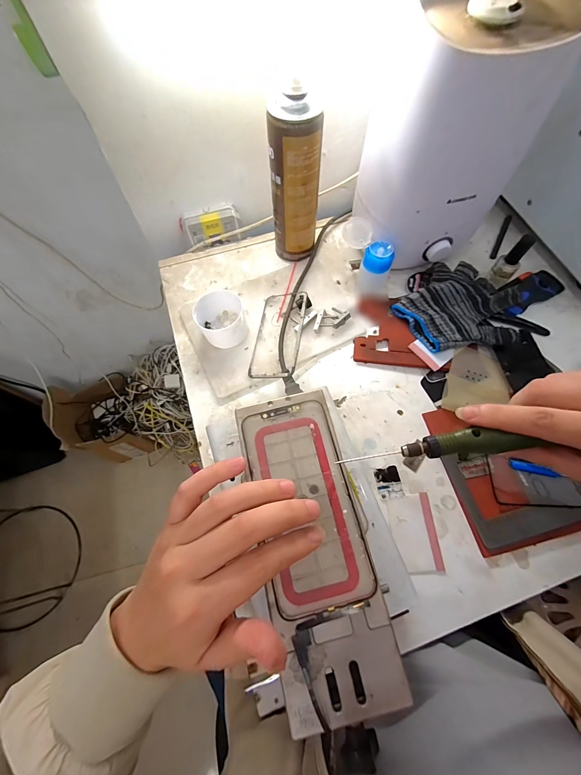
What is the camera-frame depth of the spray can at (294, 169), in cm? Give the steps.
Edges: (294, 77), (294, 261)
True size across the view: about 25.3 cm
Size in the image = 261 - 77 = 184 px
Focal length: about 300 px
Distance from the camera = focal length * true size / size in the image = 300 * 25.3 / 184 = 41.2 cm
